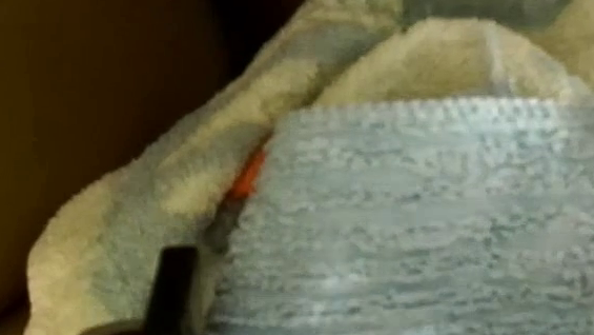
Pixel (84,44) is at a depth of 25.9 centimetres.
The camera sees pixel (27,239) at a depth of 22.4 centimetres.
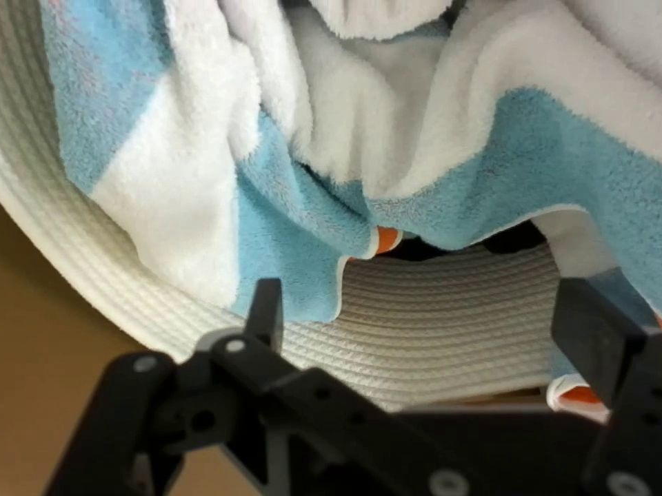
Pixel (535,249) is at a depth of 42.7 centimetres.
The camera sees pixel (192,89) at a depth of 20.7 centimetres.
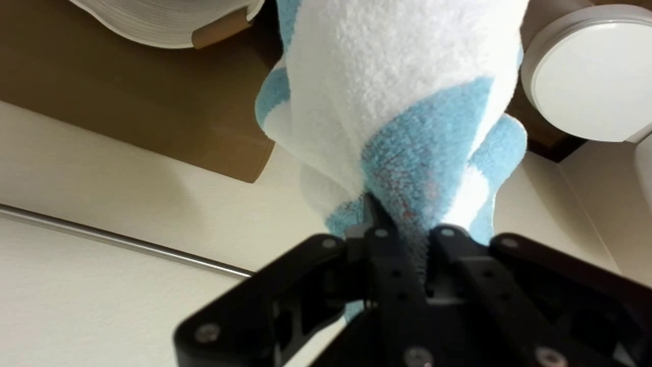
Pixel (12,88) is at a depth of 67.4 centimetres.
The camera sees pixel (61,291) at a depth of 56.2 centimetres.
